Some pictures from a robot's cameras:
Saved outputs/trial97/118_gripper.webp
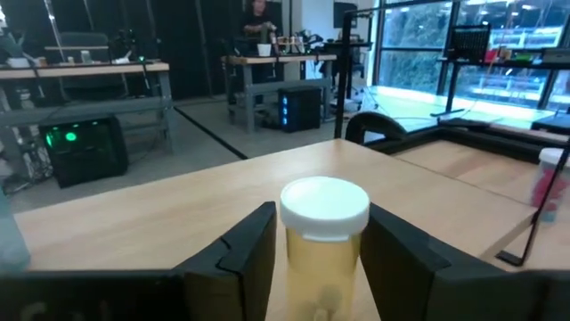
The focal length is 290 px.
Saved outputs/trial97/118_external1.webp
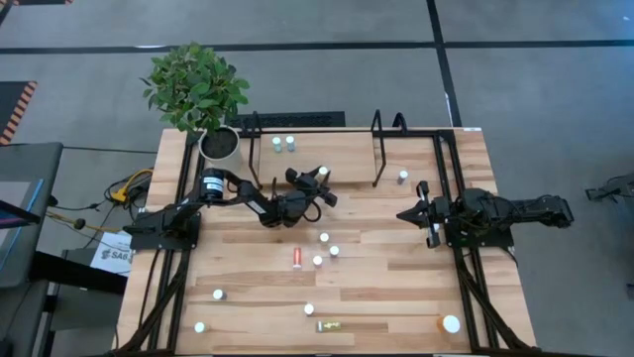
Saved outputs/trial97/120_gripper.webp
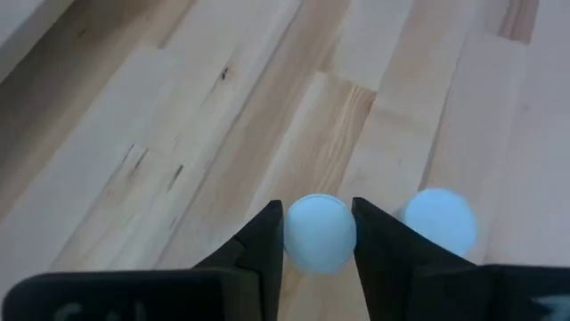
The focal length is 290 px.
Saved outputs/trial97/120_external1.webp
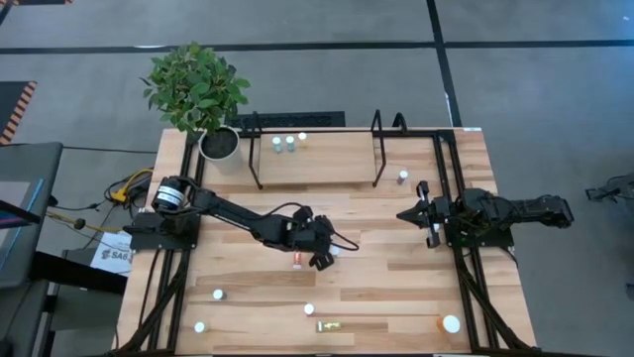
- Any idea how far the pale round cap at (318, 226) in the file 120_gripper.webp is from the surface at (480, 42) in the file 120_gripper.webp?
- 0.7 ft or so.
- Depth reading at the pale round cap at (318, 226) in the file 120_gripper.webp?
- Its depth is about 0.3 ft.
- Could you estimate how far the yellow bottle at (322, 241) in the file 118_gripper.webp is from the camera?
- About 0.3 ft.
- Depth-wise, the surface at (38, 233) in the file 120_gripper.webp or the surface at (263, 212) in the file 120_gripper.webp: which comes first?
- the surface at (263, 212) in the file 120_gripper.webp
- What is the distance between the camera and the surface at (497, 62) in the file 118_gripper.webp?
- About 10.4 ft from the camera.
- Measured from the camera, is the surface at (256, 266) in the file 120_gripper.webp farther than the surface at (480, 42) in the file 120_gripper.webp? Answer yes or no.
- No
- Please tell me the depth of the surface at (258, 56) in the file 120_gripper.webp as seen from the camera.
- The camera is 0.7 ft from the surface at (258, 56) in the file 120_gripper.webp.
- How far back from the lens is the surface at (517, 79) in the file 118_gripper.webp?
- Estimated at 11.1 ft.
